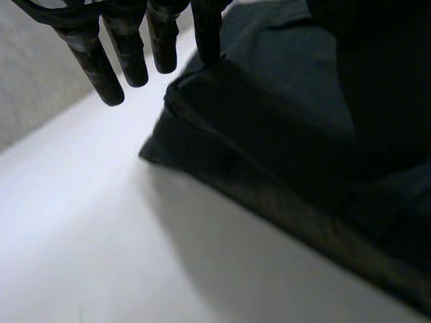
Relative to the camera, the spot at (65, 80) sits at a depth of 54 cm.
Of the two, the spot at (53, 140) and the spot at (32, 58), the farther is the spot at (32, 58).
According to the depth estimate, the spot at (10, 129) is 52 cm from the camera.
